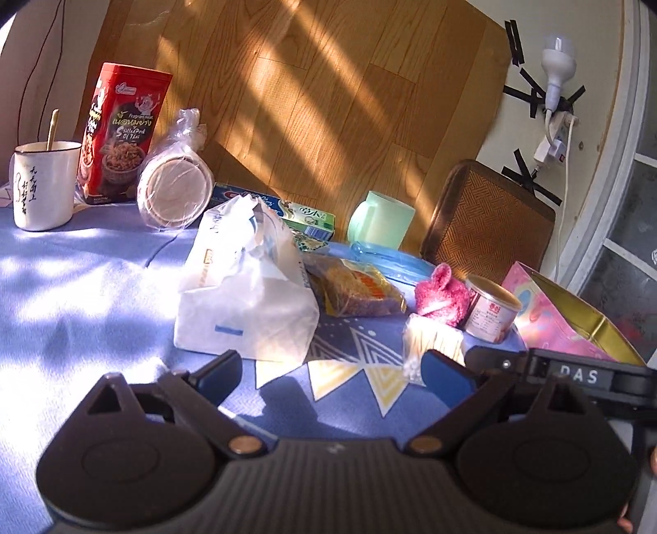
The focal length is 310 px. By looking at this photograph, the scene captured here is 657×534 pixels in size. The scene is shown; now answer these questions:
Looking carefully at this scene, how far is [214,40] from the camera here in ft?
1.162

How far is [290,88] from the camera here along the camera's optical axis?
42.6cm

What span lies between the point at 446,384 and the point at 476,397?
1.44 inches

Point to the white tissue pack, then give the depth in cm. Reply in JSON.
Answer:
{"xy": [246, 300], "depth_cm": 17.0}

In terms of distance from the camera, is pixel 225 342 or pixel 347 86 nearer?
pixel 225 342

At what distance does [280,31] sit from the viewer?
0.368 metres

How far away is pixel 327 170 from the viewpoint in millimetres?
509

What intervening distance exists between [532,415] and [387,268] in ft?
1.159

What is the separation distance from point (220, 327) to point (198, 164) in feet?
0.790

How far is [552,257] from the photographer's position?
69.5cm

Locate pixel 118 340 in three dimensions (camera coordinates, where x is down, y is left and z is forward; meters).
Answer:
(0.036, 0.135, 0.153)

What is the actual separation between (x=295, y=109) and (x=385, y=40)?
0.203 m

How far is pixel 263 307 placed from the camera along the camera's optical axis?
0.574ft

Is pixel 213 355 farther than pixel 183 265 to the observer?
No

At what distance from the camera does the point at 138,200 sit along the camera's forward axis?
0.289 meters

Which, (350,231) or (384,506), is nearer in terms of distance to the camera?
(384,506)

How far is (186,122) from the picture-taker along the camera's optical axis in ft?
1.029

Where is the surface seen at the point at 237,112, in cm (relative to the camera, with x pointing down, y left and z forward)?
(-28.1, 16.2, 43.2)
